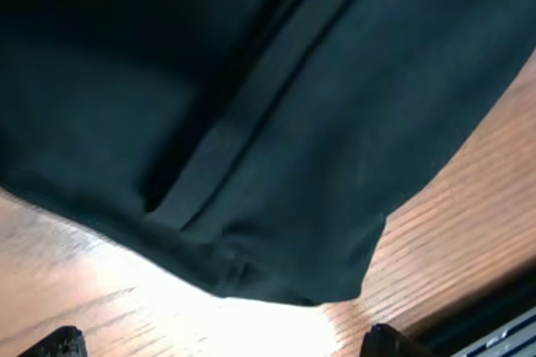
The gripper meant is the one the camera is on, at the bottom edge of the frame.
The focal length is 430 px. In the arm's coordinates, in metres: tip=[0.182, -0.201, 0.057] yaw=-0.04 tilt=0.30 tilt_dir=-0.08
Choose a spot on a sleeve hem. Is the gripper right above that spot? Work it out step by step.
Sleeve hem: at (235, 209)
Spot straight below the gripper: (166, 208)
Offset right in the image ~ 0.026 m
Offset up in the image ~ -0.005 m
Image right, in the arm's axes = (cos(yaw), sin(yaw)) = (cos(-0.04), sin(-0.04)) = (0.999, -0.040)
Image up, in the arm's axes = (-sin(yaw), cos(yaw)) = (0.040, 0.999)
Move = offset right * image right + offset up * image up = 0.026 * (0.999, -0.040) + (-0.005) * (0.040, 0.999) = (0.026, -0.006) m
Target = tip + move = (0.182, -0.201) + (0.026, -0.006) = (0.208, -0.207) m
Length of the move = sqrt(0.026**2 + (-0.006)**2) = 0.027 m
Lined up (within 0.02 m)? 0.027 >= 0.02, so no
